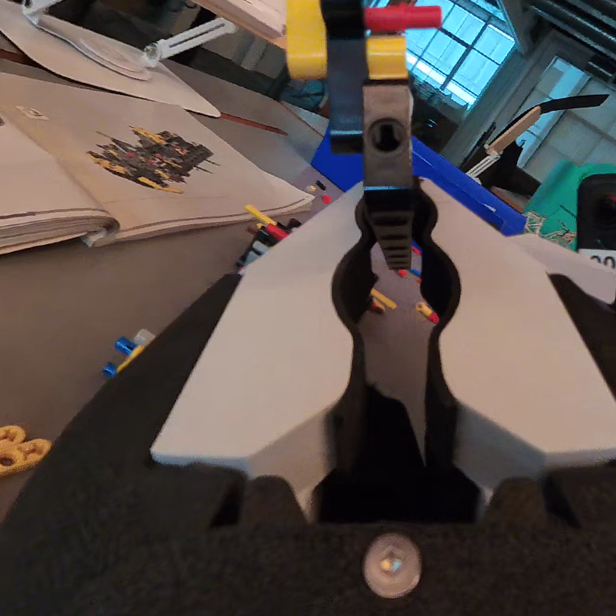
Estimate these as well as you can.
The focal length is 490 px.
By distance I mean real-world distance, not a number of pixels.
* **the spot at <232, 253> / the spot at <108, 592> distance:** 310 millimetres
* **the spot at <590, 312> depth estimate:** 79 millimetres
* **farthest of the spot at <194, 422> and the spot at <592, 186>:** the spot at <592, 186>
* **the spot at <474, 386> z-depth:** 72 millimetres
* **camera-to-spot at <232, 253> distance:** 359 millimetres
